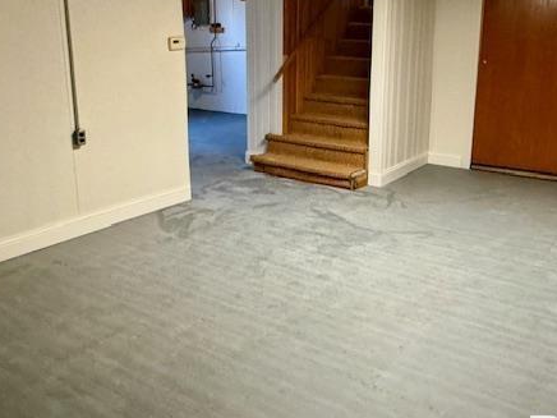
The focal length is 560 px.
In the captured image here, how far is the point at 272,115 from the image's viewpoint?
589 centimetres

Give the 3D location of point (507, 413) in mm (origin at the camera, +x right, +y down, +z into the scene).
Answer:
(877, 779, 2121)

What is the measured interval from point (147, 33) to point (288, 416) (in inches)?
121

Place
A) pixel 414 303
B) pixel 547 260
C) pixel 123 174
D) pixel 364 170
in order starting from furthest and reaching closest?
pixel 364 170, pixel 123 174, pixel 547 260, pixel 414 303

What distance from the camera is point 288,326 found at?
109 inches

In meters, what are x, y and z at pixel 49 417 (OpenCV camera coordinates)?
(-0.84, 0.77, 2.17)

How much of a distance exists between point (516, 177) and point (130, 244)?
12.9 feet

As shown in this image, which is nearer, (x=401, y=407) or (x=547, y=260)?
(x=401, y=407)

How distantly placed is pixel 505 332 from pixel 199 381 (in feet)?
4.78

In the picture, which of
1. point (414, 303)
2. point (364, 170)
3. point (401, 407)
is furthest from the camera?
point (364, 170)

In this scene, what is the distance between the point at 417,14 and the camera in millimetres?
5335

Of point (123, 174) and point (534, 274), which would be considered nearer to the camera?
point (534, 274)

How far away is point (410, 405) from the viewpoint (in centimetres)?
218

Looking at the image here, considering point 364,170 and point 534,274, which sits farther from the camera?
point 364,170

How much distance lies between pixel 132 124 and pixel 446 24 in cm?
350

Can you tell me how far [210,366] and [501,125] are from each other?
4.39 meters

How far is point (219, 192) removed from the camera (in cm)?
506

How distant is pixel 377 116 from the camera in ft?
16.7

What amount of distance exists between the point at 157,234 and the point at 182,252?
1.38 feet

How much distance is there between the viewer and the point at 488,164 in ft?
19.1

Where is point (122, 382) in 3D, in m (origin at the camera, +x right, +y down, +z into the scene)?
(-0.64, 0.71, 2.37)

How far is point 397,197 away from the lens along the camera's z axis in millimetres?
4880

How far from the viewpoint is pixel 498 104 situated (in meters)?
5.59
